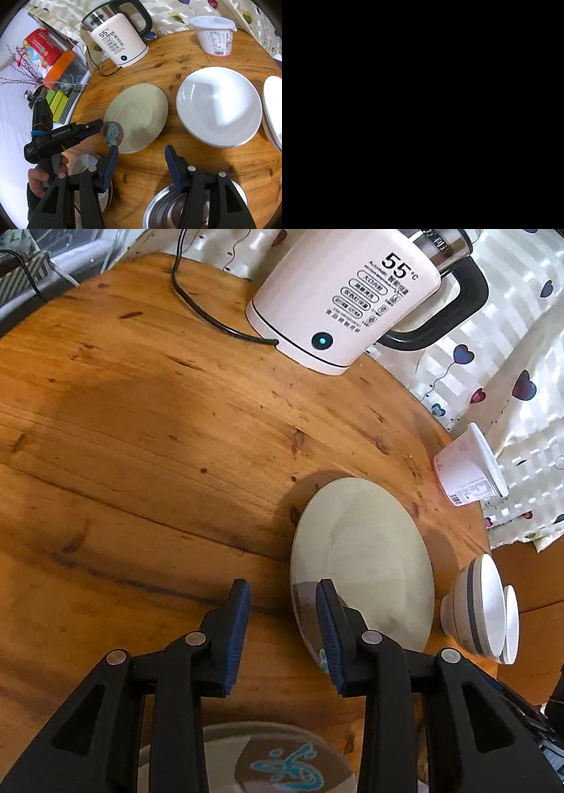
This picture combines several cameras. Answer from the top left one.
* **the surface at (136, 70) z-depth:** 302 mm
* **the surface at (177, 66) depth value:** 228 mm
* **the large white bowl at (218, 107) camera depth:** 129 mm
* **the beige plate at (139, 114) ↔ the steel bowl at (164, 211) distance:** 171 mm
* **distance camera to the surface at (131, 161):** 184 mm
